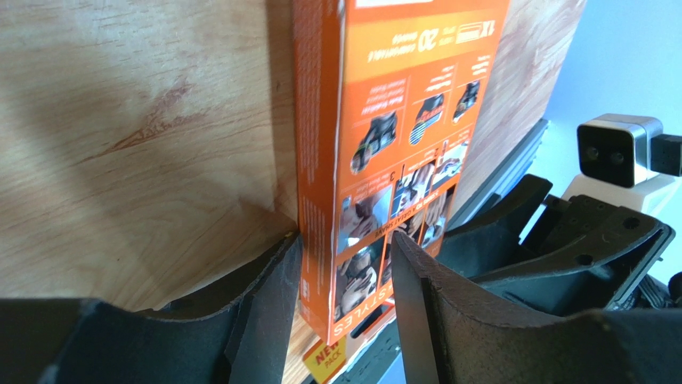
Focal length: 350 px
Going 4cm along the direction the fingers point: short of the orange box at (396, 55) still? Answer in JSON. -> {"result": false}
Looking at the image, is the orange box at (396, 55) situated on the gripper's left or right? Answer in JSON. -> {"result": "right"}
